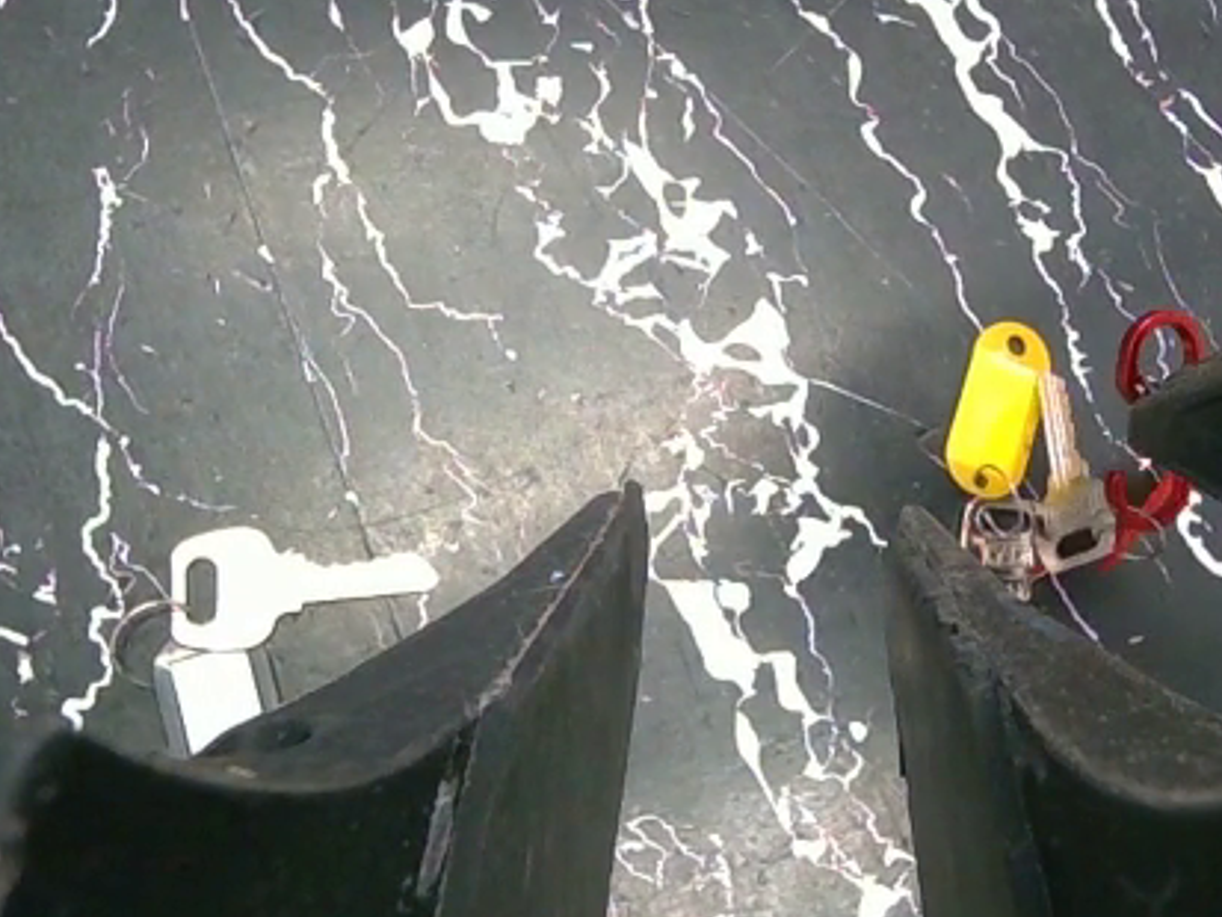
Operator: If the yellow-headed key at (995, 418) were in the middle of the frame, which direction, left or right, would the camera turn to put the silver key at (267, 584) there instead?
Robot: left
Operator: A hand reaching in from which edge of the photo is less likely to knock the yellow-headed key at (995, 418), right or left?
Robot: left
